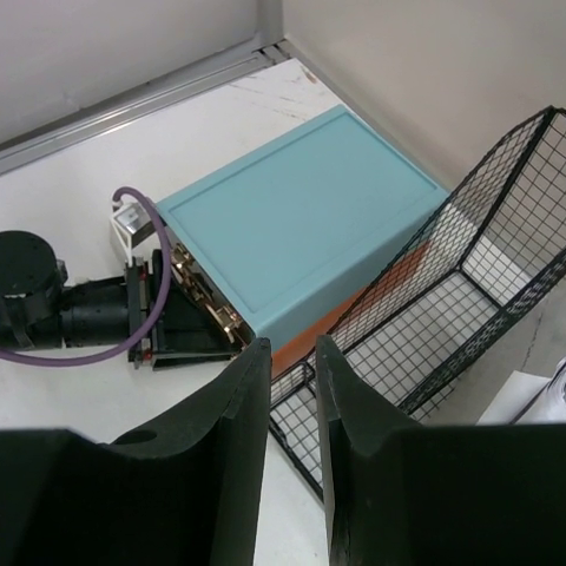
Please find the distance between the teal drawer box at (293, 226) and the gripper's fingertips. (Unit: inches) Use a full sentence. The distance separating the teal drawer box from the fingertips is 11.0 inches.
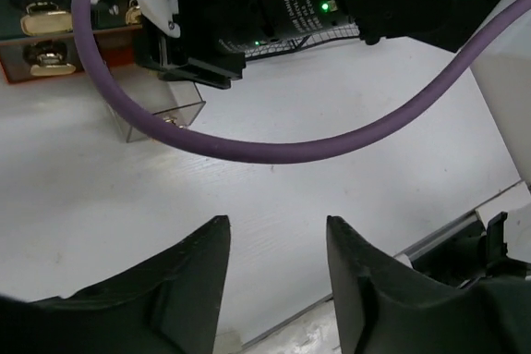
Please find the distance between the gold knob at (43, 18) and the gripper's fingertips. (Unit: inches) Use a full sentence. The distance separating the gold knob at (43, 18) from the fingertips is 10.8 inches.
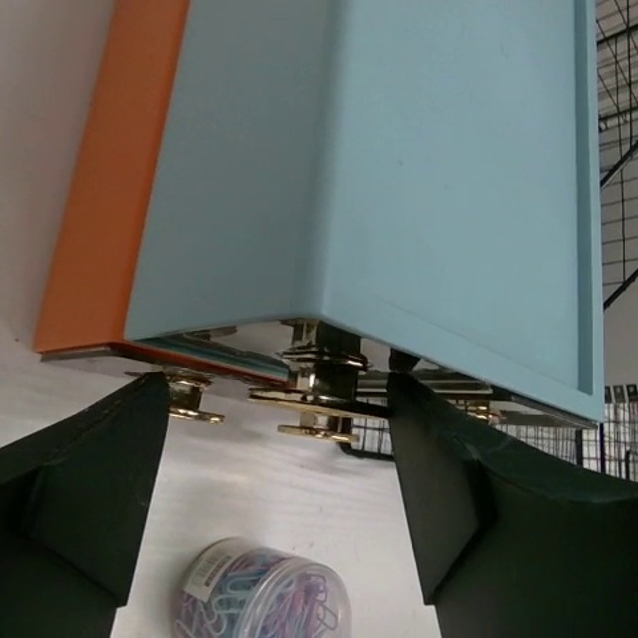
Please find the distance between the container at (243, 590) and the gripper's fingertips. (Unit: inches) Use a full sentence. The distance separating the container from the fingertips is 4.2 inches.
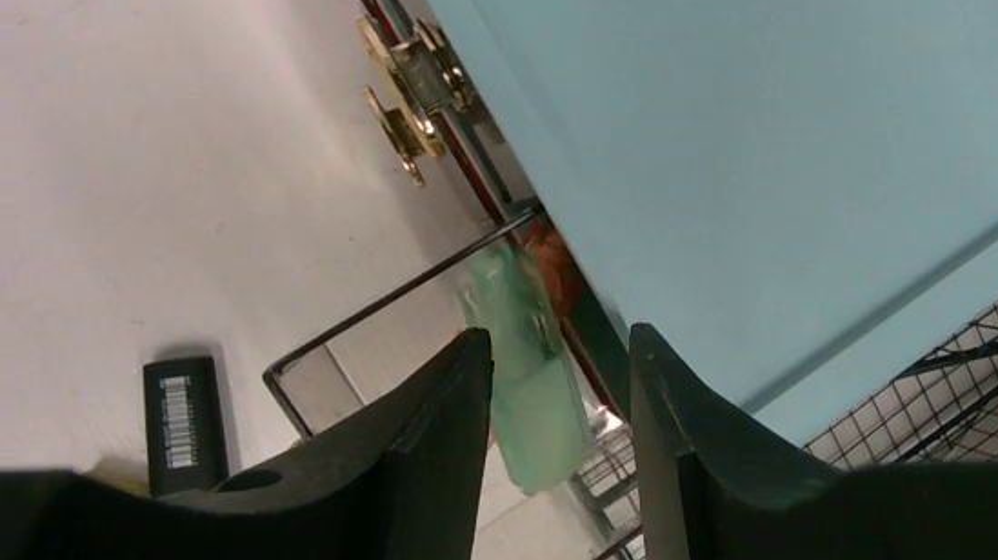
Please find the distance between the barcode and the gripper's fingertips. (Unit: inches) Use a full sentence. The distance separating the barcode from the fingertips is 7.2 inches.
